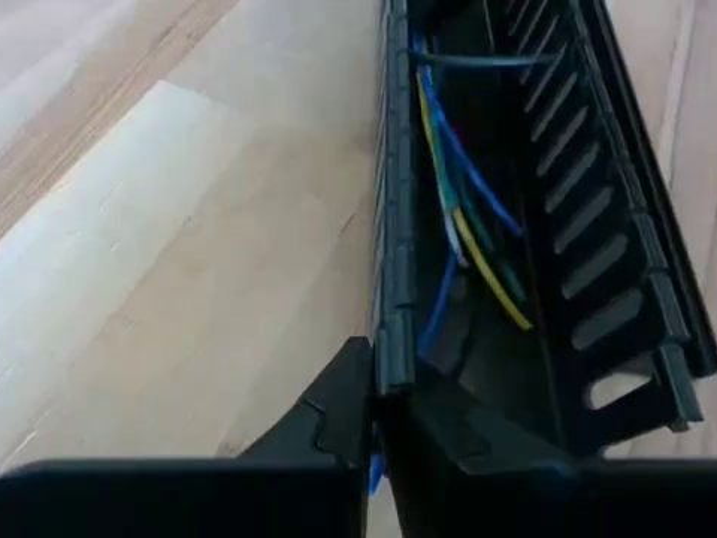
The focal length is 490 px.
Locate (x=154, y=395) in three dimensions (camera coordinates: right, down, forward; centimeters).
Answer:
(-6.0, 3.7, 13.7)

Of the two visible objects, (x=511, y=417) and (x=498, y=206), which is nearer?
(x=511, y=417)

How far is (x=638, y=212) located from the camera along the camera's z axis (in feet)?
0.425

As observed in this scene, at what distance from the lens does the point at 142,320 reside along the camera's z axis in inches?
5.79

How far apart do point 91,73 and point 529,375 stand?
203mm

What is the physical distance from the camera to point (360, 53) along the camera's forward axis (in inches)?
8.47

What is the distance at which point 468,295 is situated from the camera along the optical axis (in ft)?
0.527

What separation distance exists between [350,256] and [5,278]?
0.113 metres

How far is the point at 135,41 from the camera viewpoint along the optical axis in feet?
0.672

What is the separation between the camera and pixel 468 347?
0.153 m

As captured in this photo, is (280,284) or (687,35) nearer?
(280,284)

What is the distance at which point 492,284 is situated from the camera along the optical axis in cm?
16.1

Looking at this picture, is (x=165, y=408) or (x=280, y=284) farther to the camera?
(x=280, y=284)

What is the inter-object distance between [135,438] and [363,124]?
0.139 metres

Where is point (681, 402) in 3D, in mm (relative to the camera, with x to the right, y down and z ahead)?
(70, 29, 108)

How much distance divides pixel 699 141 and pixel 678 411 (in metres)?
0.152

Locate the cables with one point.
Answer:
[460, 224]

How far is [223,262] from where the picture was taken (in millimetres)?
160
